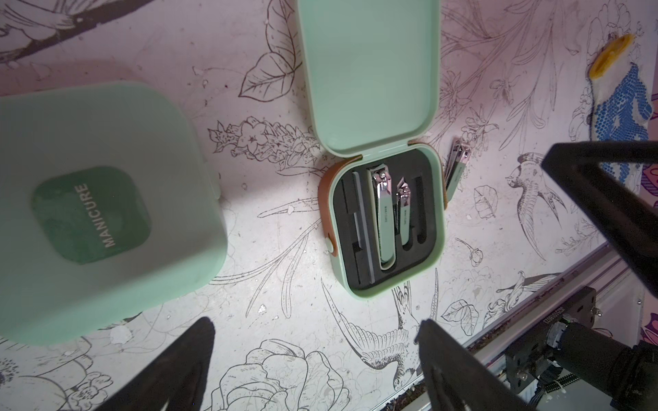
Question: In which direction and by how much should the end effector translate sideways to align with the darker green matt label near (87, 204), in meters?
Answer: left by 0.109m

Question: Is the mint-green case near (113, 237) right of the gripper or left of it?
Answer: left

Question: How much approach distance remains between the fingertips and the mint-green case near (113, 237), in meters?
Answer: 0.033m

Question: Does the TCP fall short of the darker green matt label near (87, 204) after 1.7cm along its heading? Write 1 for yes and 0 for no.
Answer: 1

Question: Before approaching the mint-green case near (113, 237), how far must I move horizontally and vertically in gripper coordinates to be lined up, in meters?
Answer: left by 0.102m, then up by 0.022m

